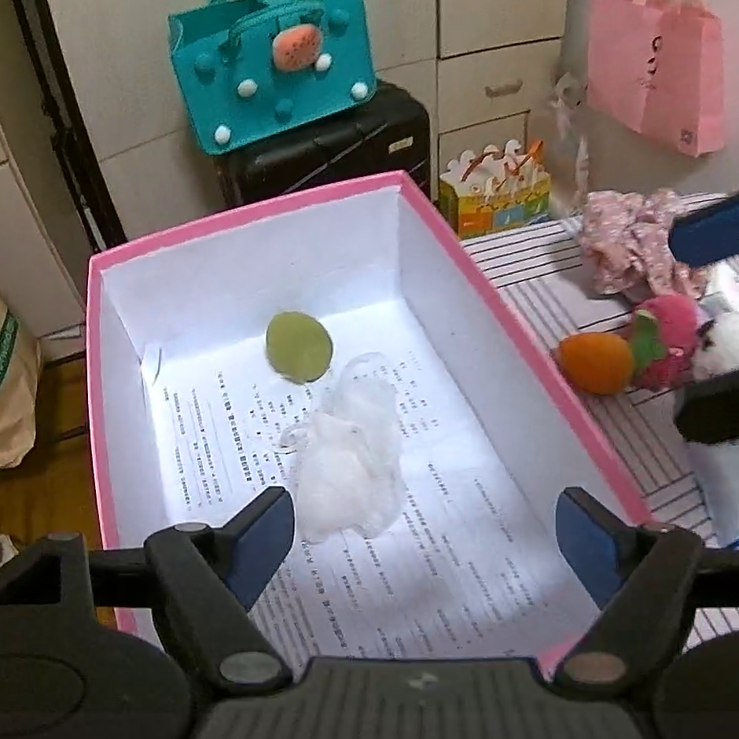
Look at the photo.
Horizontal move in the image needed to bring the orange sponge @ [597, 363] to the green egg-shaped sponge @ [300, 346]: left.
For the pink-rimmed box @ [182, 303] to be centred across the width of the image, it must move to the right.
